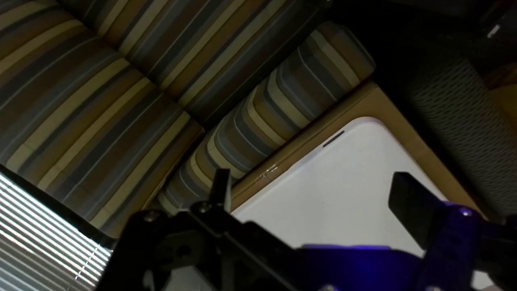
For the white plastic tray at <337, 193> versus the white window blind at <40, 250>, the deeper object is the white window blind.
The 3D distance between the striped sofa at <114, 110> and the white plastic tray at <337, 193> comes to 57.5 cm.
